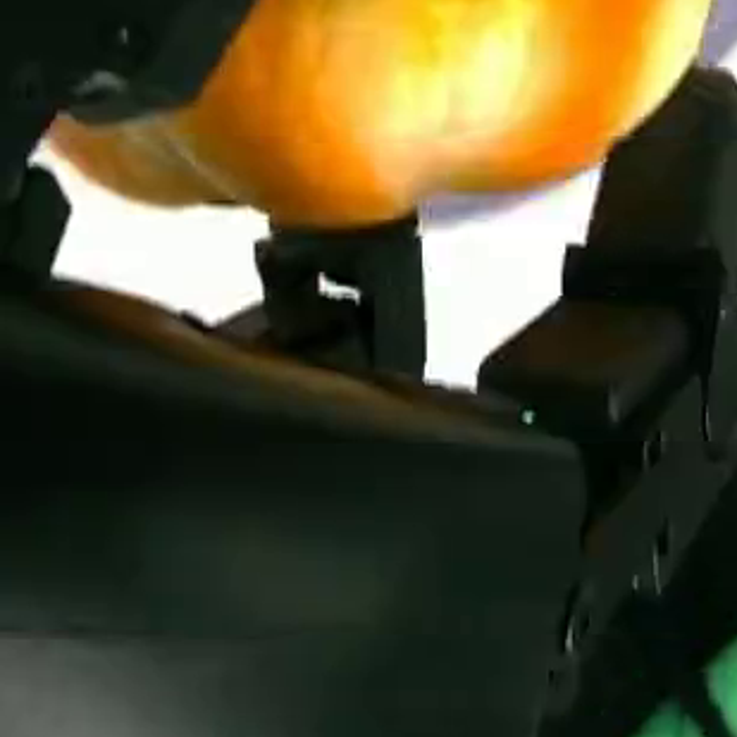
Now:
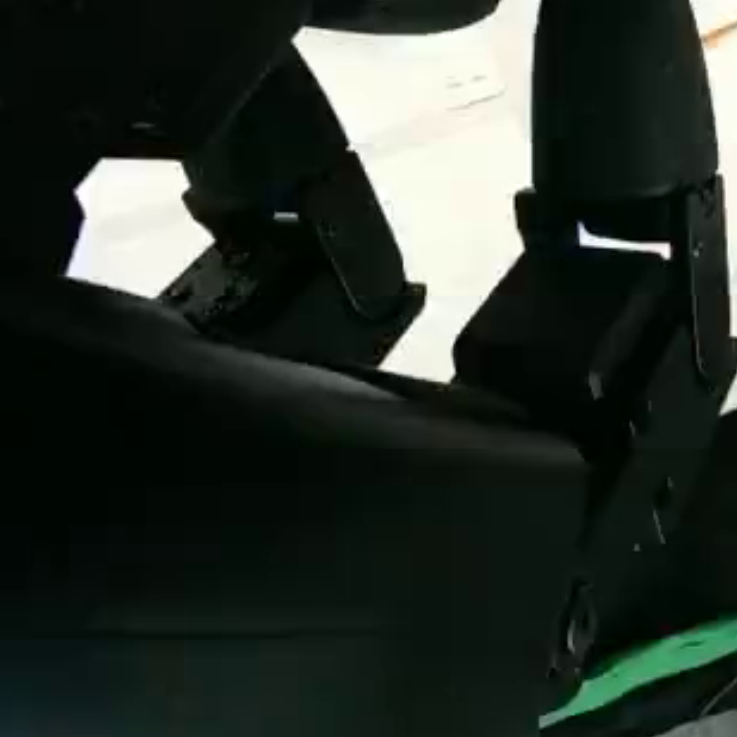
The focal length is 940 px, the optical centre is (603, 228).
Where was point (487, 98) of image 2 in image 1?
out of view
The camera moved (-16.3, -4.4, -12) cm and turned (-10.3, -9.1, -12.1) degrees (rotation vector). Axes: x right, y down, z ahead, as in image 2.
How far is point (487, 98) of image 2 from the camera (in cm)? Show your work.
Same point in image 1: out of view, so can't triangulate
Depth by eye: about 27.7 cm
